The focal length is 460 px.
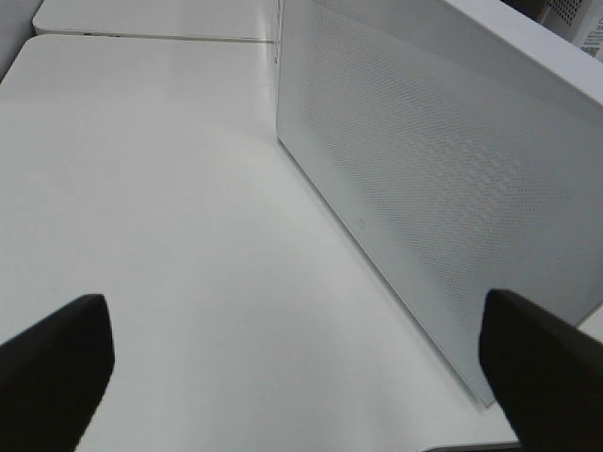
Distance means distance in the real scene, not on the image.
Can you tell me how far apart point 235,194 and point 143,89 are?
0.215 meters

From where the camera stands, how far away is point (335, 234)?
458mm

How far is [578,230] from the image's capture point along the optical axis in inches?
9.18

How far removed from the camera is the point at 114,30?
2.225ft

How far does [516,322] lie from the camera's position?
0.344 feet

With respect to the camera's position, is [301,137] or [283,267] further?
[301,137]

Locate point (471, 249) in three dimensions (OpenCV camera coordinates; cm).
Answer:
(11.3, 2.9, 30.7)

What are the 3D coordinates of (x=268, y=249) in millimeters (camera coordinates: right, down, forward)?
(-29, 41, 441)

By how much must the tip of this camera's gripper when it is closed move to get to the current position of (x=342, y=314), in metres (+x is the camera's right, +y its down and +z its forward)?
(0.037, 0.062, 0.280)

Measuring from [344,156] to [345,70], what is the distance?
0.079 meters

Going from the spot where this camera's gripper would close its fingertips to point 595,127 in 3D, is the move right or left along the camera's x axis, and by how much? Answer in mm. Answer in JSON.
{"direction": "right", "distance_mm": 132}

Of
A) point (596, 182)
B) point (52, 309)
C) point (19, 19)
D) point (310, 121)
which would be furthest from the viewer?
point (19, 19)

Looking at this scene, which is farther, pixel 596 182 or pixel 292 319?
pixel 292 319

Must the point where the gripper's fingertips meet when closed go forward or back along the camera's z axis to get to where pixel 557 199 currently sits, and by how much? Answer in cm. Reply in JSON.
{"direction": "forward", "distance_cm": 11.8}

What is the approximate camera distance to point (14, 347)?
0.089m

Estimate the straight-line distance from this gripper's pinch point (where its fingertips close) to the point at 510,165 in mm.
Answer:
187

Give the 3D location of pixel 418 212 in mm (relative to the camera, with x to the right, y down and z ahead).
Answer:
(88, 5, 345)

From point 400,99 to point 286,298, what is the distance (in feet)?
0.637

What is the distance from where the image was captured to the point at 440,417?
35.0 centimetres

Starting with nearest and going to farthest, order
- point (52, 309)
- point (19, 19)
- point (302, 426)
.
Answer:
point (302, 426) < point (52, 309) < point (19, 19)

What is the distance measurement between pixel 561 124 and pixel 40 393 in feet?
0.762

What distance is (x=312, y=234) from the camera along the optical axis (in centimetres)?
45.6

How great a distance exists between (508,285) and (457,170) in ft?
0.253

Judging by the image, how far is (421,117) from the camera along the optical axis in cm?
30.9

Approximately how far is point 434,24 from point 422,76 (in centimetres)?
3.3

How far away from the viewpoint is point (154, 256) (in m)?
0.425
